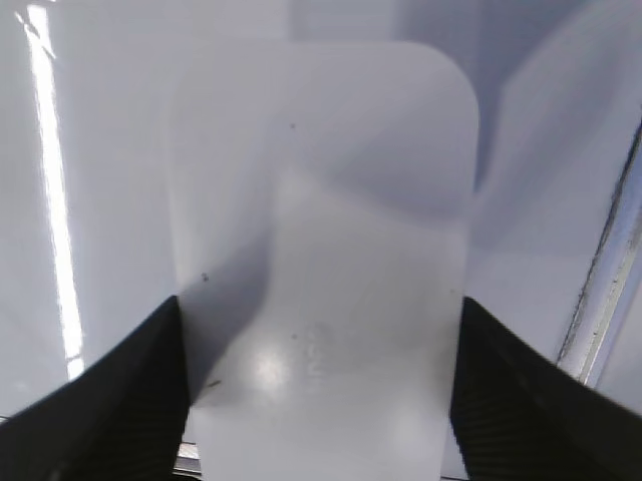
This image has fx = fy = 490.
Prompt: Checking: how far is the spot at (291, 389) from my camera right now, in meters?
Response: It's 0.116 m away.

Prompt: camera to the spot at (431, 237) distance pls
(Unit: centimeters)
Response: 10.6 cm.

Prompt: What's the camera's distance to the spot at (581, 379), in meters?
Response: Approximately 0.237 m.

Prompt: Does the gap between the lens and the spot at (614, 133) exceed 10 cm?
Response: Yes.

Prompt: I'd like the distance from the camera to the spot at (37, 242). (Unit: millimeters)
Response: The spot at (37, 242) sits about 227 mm away.

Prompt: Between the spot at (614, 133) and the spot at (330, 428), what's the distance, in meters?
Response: Best guess: 0.142 m.

